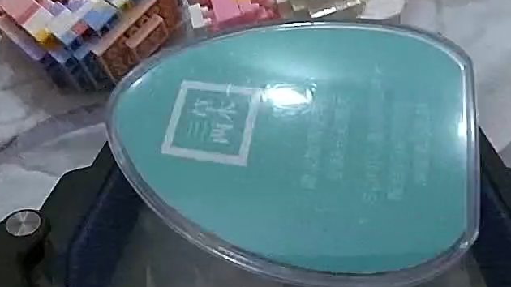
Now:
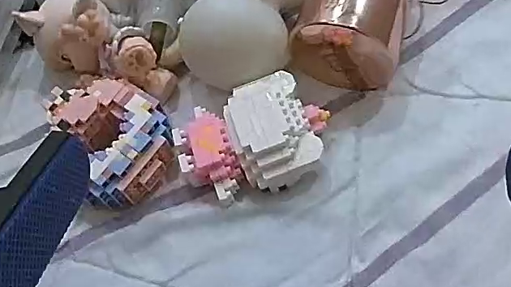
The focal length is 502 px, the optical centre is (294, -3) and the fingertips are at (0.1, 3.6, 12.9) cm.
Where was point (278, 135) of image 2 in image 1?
out of view
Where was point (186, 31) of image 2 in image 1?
out of view
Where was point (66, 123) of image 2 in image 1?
out of view
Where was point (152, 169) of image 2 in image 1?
[148, 27]
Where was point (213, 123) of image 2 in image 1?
out of view
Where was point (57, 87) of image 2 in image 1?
out of view
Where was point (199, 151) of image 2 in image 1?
[221, 0]
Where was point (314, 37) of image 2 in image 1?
out of view
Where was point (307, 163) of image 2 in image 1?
[381, 18]
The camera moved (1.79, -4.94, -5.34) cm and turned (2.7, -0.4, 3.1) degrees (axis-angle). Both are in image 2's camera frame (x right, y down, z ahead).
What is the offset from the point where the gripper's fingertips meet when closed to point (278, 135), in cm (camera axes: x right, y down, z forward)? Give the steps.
Match in image 1: out of view, so can't triangulate
Depth ≈ 17.3 cm
Right of the camera ≈ -0.6 cm
Down from the camera ≈ 4.9 cm
Offset = (right, down, depth) - fingertips = (-0.6, 4.9, 17.3) - (0.1, 3.6, 12.9) = (-0.7, 1.3, 4.4) cm
Between the fingers? no
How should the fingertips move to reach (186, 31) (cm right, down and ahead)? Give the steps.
Match in image 1: out of view, so can't triangulate
Depth ≈ 20.8 cm
Right of the camera = (x - centre x) * depth / focal length = (186 - 294) * 20.8 / 502 = -4.5 cm
Down from the camera = (y - centre y) * depth / focal length = (31 - (-3)) * 20.8 / 502 = 1.4 cm
Offset = (right, down, depth) - fingertips = (-4.5, 1.4, 20.8) - (0.1, 3.6, 12.9) = (-4.6, -2.2, 7.9) cm
Between the fingers? no
